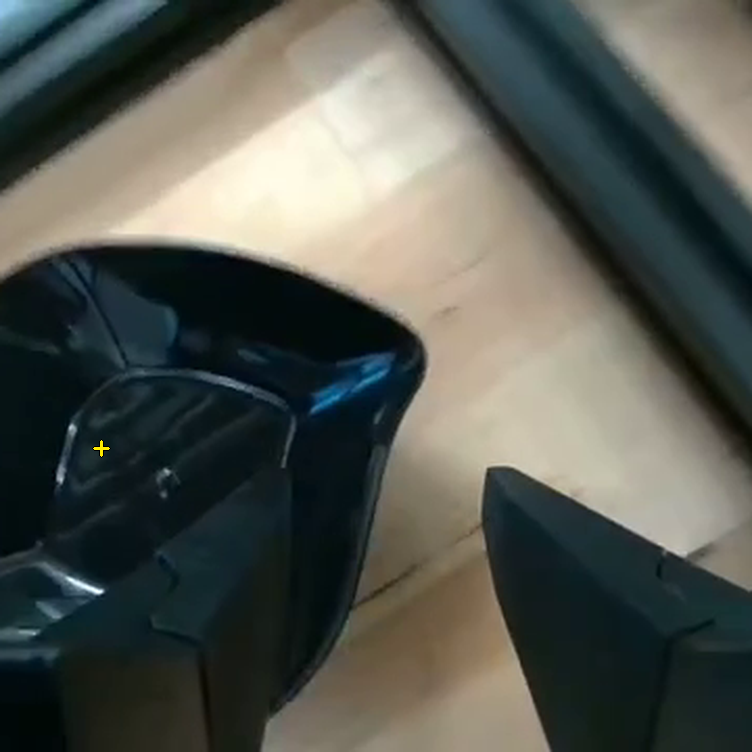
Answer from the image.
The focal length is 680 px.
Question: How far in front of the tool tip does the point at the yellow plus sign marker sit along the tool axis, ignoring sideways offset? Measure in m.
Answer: 0.020 m

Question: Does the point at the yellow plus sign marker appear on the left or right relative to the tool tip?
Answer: left

